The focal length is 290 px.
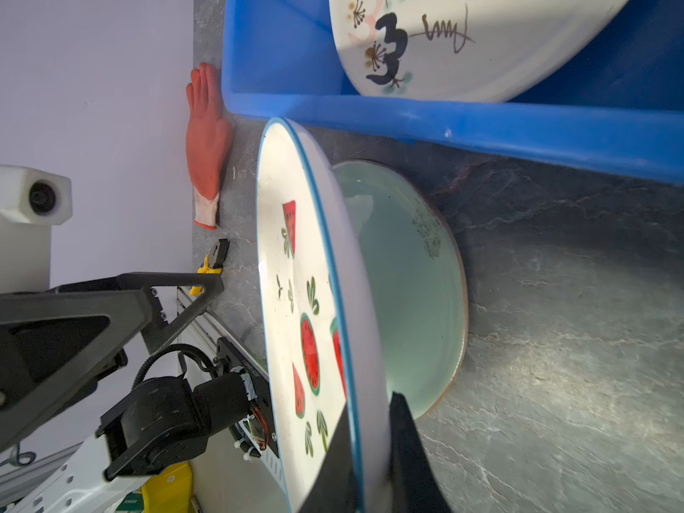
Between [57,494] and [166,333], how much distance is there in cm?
22.3

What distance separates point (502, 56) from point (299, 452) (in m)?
0.242

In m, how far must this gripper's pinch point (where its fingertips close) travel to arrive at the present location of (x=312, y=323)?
0.061

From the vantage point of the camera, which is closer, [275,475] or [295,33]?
[295,33]

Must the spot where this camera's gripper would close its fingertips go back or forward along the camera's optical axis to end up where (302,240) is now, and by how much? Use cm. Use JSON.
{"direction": "forward", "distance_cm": 5.1}

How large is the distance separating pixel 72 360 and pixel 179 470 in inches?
26.53

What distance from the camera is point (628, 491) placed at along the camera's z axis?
0.136m

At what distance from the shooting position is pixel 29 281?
209 mm

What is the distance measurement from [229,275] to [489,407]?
394mm

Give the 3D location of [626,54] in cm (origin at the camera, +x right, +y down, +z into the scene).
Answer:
(13.0, -8.7, 11.6)

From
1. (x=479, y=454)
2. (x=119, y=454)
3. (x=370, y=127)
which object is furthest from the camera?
(x=119, y=454)

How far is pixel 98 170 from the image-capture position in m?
0.517

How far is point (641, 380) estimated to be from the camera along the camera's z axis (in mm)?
127

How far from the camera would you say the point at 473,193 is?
7.02 inches

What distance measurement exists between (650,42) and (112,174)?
668 millimetres

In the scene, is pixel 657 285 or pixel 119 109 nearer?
pixel 657 285

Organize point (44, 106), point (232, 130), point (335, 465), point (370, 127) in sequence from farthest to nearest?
point (44, 106) > point (232, 130) > point (370, 127) > point (335, 465)

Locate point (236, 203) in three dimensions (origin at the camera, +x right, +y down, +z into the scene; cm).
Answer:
(-14.6, -7.2, 42.6)

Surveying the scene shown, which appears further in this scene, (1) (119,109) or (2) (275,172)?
(1) (119,109)

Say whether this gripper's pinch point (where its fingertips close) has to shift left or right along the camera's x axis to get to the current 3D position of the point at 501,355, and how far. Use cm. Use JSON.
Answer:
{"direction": "right", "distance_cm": 9.3}

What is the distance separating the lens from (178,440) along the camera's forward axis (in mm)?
334

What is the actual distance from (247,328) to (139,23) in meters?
0.488

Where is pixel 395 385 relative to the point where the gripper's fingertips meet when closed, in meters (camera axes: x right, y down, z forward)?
(0.031, 0.042, 0.117)

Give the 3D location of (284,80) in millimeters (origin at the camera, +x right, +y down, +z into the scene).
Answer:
(-40, -121, 214)

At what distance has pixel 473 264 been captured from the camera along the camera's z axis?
0.183 m

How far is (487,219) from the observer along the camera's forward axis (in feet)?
0.568

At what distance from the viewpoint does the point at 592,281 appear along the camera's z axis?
13.7 cm
